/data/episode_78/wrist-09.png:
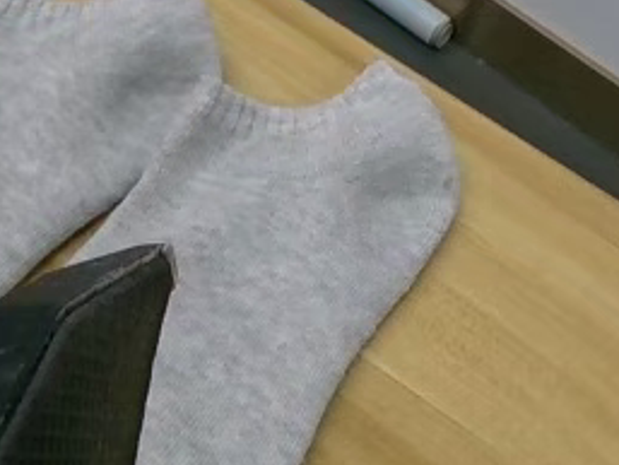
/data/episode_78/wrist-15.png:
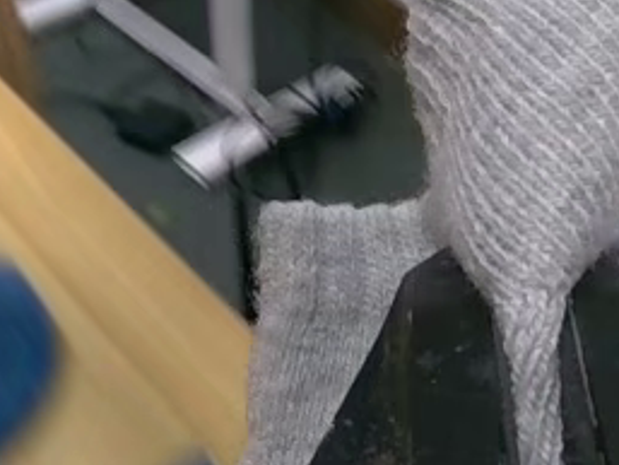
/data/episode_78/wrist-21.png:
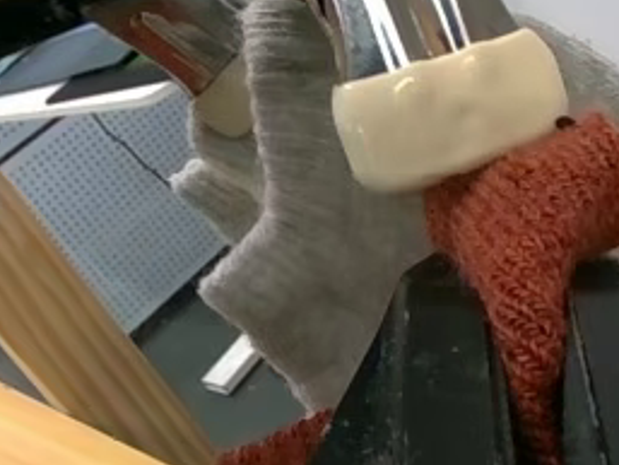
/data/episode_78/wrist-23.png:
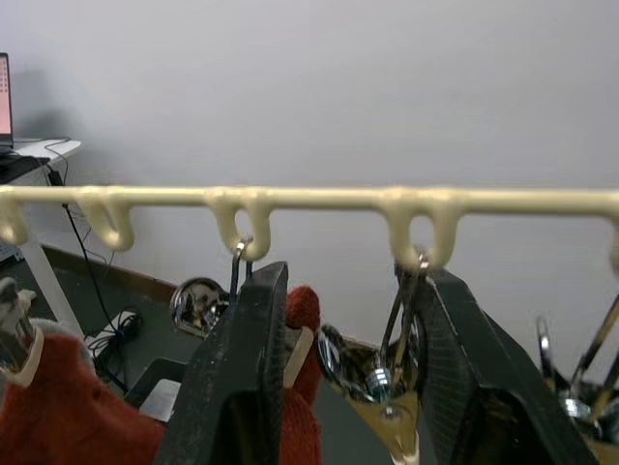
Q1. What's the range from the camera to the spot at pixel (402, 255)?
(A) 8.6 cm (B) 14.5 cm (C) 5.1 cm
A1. (A)

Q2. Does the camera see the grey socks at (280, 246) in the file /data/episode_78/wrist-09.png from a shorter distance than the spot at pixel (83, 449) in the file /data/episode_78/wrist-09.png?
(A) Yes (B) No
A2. (B)

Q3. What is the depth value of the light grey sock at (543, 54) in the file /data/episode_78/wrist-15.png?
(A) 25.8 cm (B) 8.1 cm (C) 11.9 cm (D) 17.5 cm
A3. (B)

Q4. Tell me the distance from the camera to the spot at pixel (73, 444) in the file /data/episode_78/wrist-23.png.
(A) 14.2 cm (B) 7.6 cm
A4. (A)

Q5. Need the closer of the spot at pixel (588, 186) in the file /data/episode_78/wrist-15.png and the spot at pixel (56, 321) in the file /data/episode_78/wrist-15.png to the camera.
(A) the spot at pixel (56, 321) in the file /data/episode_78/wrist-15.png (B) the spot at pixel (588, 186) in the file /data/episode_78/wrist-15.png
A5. (B)

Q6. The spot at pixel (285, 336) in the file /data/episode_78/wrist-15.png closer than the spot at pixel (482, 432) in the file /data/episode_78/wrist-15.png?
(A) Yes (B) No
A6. (B)

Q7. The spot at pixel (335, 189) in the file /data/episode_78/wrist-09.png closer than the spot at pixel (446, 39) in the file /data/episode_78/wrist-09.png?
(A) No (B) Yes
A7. (B)

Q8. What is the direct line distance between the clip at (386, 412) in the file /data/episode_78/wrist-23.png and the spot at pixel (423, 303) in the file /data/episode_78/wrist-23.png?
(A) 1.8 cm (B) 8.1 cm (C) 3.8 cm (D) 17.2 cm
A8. (C)

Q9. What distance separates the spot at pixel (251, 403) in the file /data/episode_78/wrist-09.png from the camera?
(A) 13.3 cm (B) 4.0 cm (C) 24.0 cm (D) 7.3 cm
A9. (C)

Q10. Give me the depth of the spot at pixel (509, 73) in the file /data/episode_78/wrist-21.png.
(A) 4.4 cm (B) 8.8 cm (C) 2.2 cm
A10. (B)

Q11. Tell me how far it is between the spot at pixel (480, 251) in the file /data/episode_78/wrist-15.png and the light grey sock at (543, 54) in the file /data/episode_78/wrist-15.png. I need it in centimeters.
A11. 1.8 cm

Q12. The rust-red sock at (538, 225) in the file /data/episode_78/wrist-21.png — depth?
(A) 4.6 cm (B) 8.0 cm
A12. (B)

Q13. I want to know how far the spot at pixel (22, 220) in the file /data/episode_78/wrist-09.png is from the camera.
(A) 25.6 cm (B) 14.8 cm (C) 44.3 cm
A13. (A)

